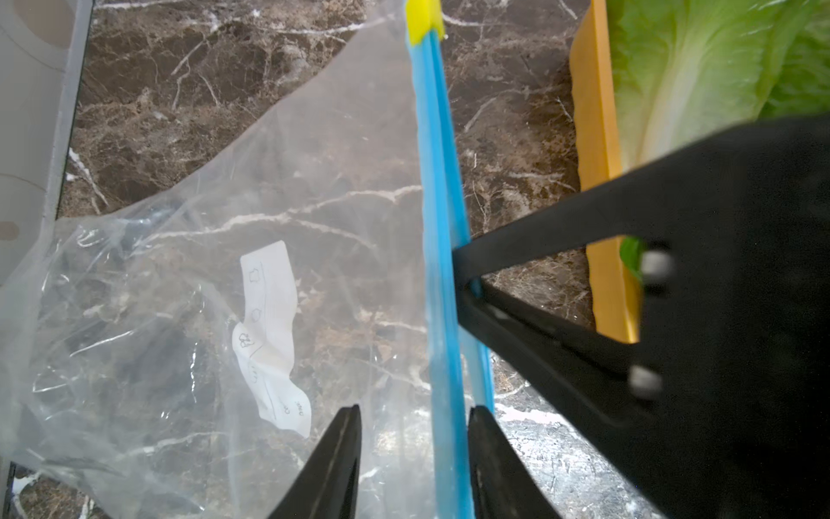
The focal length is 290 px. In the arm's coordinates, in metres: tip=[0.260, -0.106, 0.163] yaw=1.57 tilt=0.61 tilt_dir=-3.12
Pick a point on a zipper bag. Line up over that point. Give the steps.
Zipper bag: pixel (180, 269)
Going straight down, the gripper lands at: (415, 348)
Gap right in the image ≈ -0.214 m
Gap up in the image ≈ 0.067 m
Image right, in the arm's axes = (cos(yaw), sin(yaw)) = (cos(1.57), sin(1.57)) = (0.001, 1.000)
Image up, in the arm's axes = (-sin(yaw), cos(yaw)) = (-1.000, 0.001)
Move = gap right · image right + gap up · image up = -0.214 · (0.001, 1.000) + 0.067 · (-1.000, 0.001) = (-0.067, -0.214) m
Target = tip + move = (0.260, -0.106) + (-0.067, -0.214) = (0.193, -0.320) m
Length of the move = √((-0.067)² + (-0.214)²) = 0.224 m
Already lined up (within 0.02 m)? 0.224 ≥ 0.02, so no
